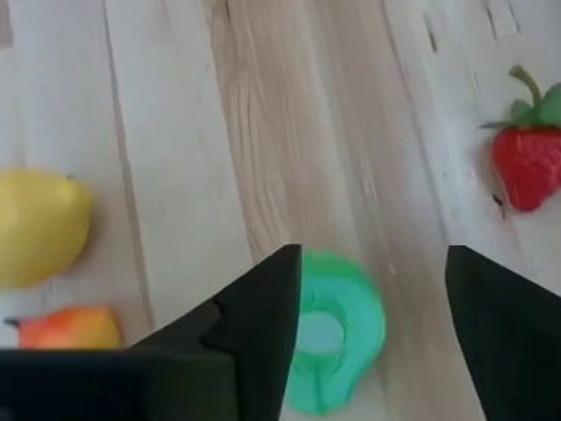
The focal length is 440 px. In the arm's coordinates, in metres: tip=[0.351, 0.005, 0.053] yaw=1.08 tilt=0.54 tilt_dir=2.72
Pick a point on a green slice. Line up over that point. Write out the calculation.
Green slice: at (340, 322)
Spot straight below the gripper: (367, 262)
Gap right in the picture: about -0.010 m
Gap up in the picture: about -0.019 m
Picture right, in the arm's axes = (cos(yaw), sin(yaw)) = (cos(1.08), sin(1.08)) = (0.471, 0.882)
Picture up, in the arm's axes = (-sin(yaw), cos(yaw)) = (-0.882, 0.471)
Move = gap right * picture right + gap up * picture up = -0.010 * (0.471, 0.882) + (-0.019) * (-0.882, 0.471) = (0.012, -0.018) m
Goal = tip + move = (0.351, 0.005) + (0.012, -0.018) = (0.363, -0.013) m
Distance to move = sqrt(0.012^2 + (-0.018)^2) = 0.022 m
Lined up before moving (within 0.02 m)? 0.022 >= 0.02, so no
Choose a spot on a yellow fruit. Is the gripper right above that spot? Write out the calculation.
Yellow fruit: at (10, 224)
Spot straight below the gripper: (367, 262)
Gap right in the picture: about -0.122 m
Gap up in the picture: about 0.012 m
Picture right, in the arm's axes = (cos(yaw), sin(yaw)) = (cos(1.08), sin(1.08)) = (0.471, 0.882)
Picture up, in the arm's axes = (-sin(yaw), cos(yaw)) = (-0.882, 0.471)
Move = gap right * picture right + gap up * picture up = -0.122 * (0.471, 0.882) + 0.012 * (-0.882, 0.471) = (-0.068, -0.102) m
Goal = tip + move = (0.351, 0.005) + (-0.068, -0.102) = (0.283, -0.097) m
Distance to move = sqrt((-0.068)^2 + (-0.102)^2) = 0.123 m
Lined up (within 0.02 m)? 0.123 >= 0.02, so no
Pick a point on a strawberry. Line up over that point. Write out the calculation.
Strawberry: at (540, 144)
Spot straight below the gripper: (367, 262)
Gap right in the picture: about 0.059 m
Gap up in the picture: about 0.041 m
Picture right, in the arm's axes = (cos(yaw), sin(yaw)) = (cos(1.08), sin(1.08)) = (0.471, 0.882)
Picture up, in the arm's axes = (-sin(yaw), cos(yaw)) = (-0.882, 0.471)
Move = gap right * picture right + gap up * picture up = 0.059 * (0.471, 0.882) + 0.041 * (-0.882, 0.471) = (-0.008, 0.071) m
Goal = tip + move = (0.351, 0.005) + (-0.008, 0.071) = (0.343, 0.076) m
Distance to move = sqrt((-0.008)^2 + 0.071^2) = 0.071 m
Lined up before moving (within 0.02 m)? 0.071 >= 0.02, so no
